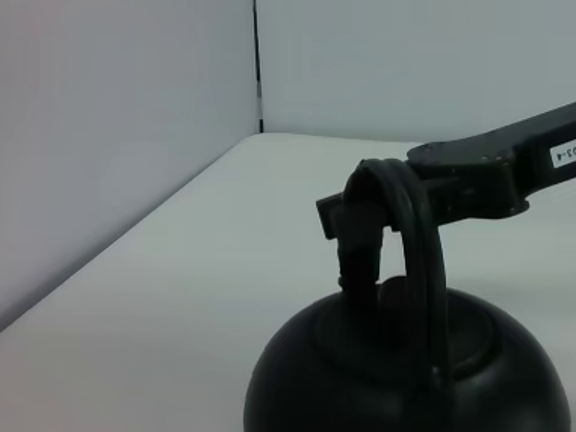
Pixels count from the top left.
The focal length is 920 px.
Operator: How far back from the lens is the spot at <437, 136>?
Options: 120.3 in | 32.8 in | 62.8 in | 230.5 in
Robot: 32.8 in
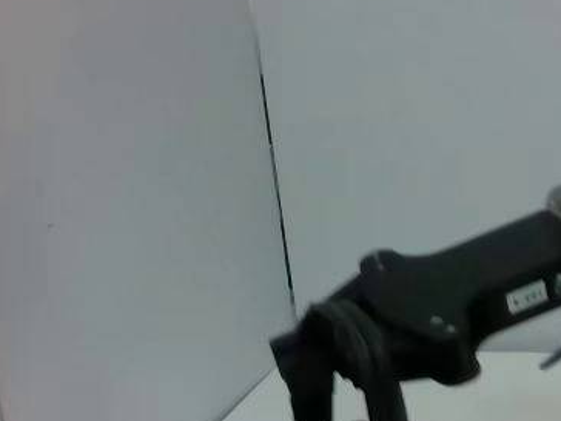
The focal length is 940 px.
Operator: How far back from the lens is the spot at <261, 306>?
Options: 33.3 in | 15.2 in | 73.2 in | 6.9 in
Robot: 33.3 in
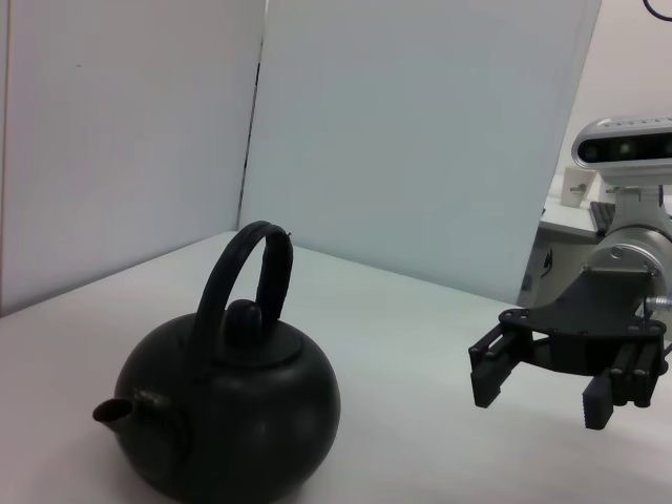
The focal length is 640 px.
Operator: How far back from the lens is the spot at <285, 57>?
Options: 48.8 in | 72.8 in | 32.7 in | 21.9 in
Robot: 32.7 in
